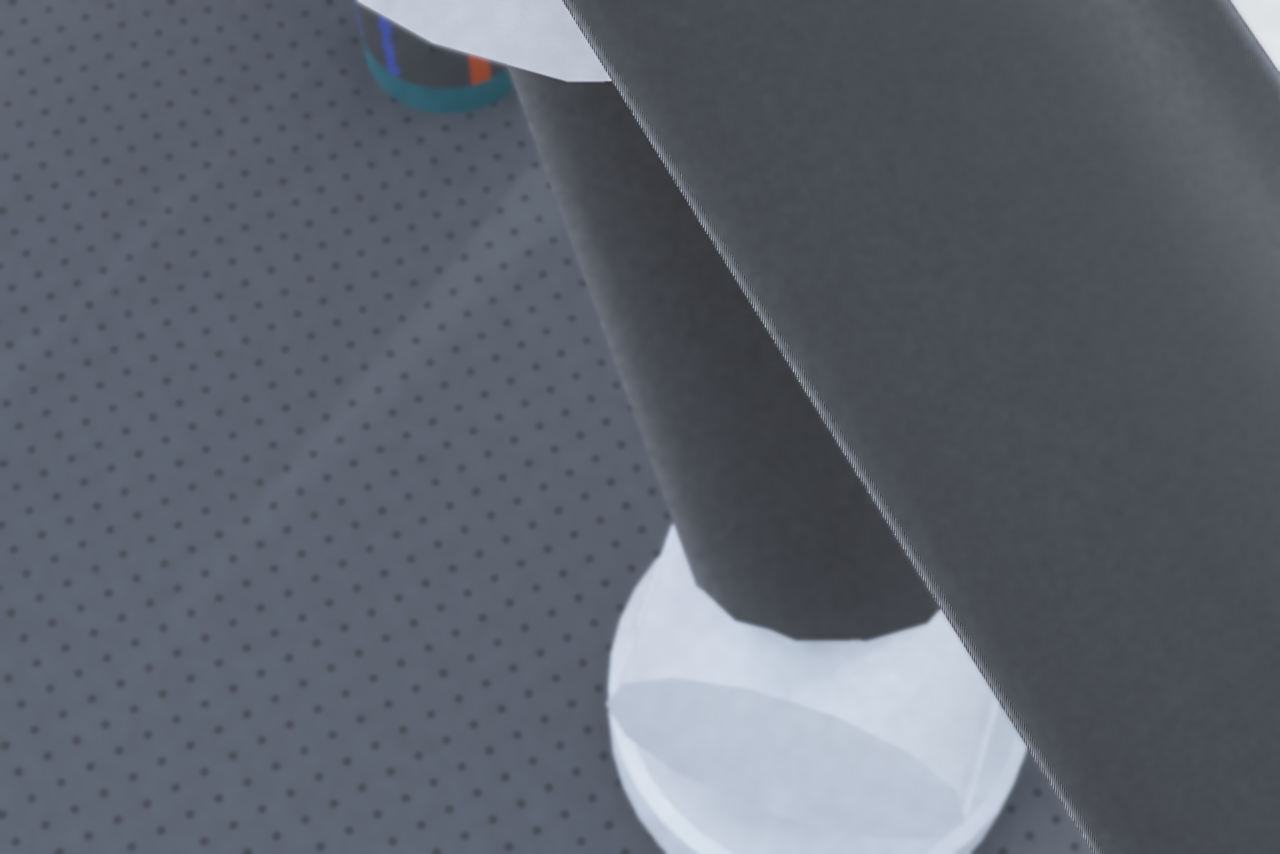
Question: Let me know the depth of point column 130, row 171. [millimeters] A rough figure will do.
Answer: 765

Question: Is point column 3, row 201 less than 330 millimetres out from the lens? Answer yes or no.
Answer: No

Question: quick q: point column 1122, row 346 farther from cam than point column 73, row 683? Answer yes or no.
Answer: No

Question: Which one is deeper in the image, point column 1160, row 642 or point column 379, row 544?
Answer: point column 379, row 544

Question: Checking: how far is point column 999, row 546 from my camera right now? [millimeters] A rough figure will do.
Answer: 263

